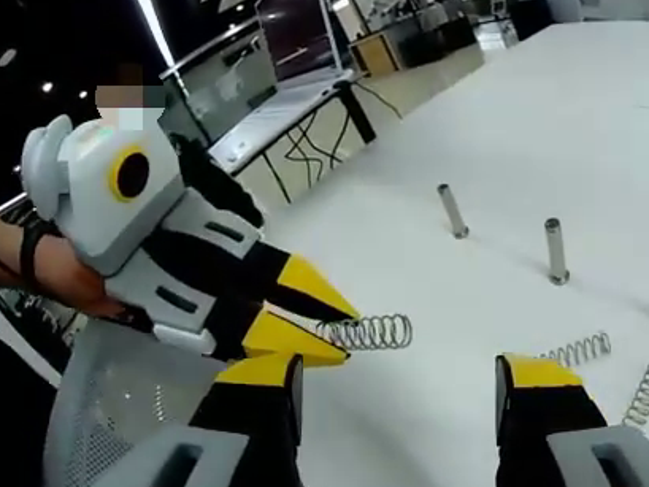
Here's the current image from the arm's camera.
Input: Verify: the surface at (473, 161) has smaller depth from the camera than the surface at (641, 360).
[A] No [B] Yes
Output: [A] No
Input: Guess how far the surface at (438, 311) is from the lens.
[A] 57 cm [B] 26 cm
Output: [B] 26 cm
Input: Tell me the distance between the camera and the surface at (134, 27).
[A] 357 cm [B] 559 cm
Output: [A] 357 cm
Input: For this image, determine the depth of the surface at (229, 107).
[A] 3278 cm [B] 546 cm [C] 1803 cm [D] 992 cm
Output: [B] 546 cm
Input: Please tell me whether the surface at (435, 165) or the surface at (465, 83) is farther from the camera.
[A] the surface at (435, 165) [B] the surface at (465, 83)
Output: [B] the surface at (465, 83)
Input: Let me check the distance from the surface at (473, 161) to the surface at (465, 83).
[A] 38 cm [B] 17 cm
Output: [A] 38 cm
